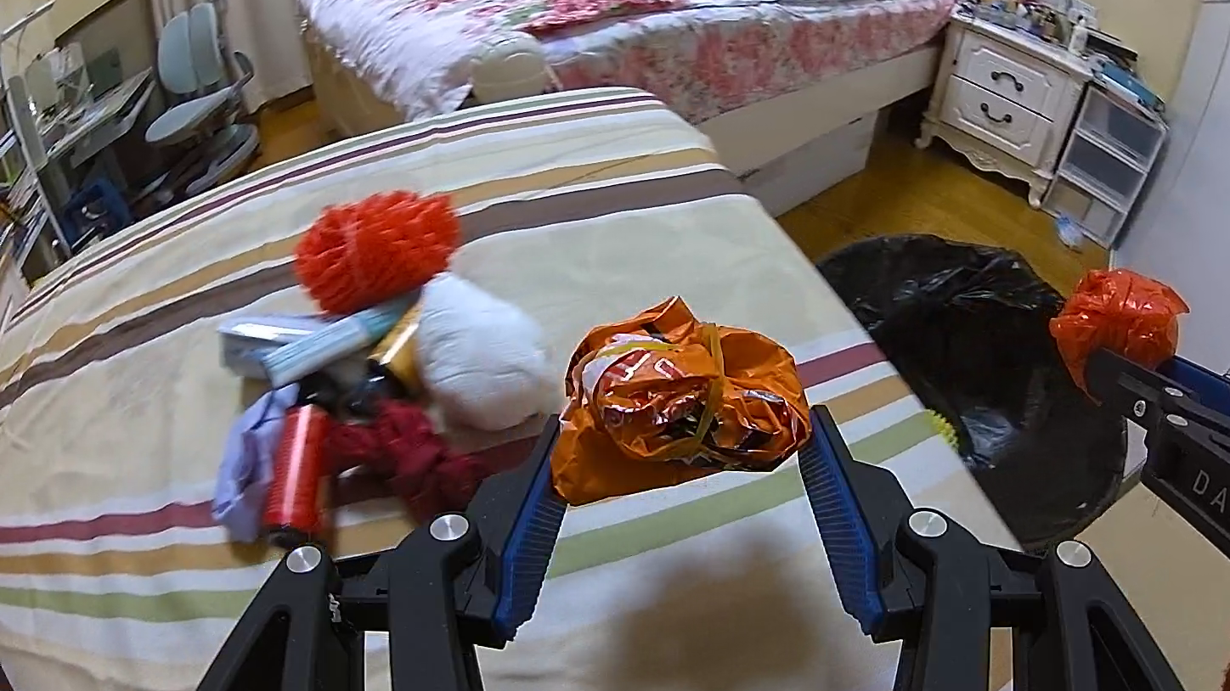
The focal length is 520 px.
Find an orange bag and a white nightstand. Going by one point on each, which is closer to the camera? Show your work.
Orange bag: pixel (672, 398), depth ≈ 9.5 cm
White nightstand: pixel (1007, 92), depth ≈ 141.6 cm
Comparison: 9.5 < 141.6
Answer: orange bag
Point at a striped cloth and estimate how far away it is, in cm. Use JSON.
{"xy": [691, 674], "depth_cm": 11.9}
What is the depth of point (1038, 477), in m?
0.304
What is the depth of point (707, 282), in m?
0.241
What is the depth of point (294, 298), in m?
0.215
